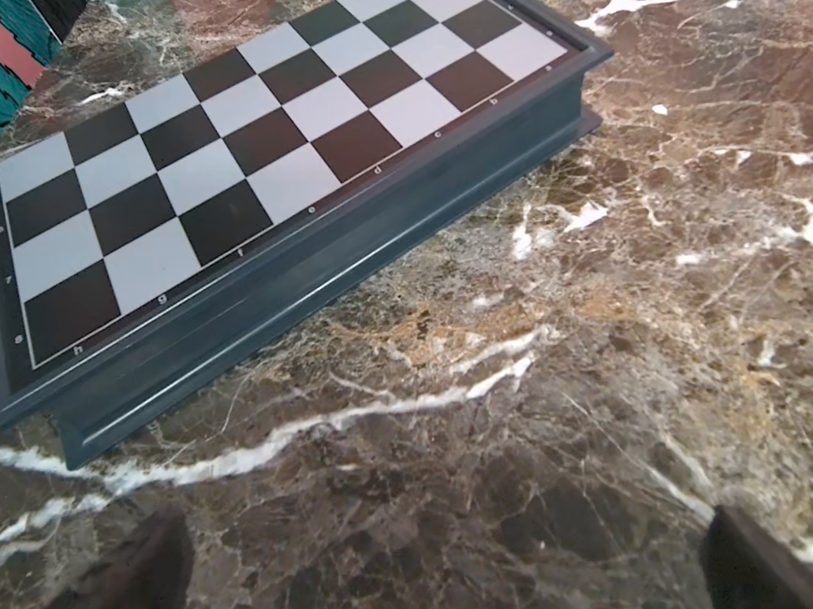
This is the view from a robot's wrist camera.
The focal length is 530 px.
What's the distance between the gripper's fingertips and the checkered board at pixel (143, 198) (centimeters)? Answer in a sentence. The gap between the jaw tips and the checkered board at pixel (143, 198) is about 17.6 centimeters.
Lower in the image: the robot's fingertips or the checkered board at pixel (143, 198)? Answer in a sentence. The robot's fingertips are lower in the image.
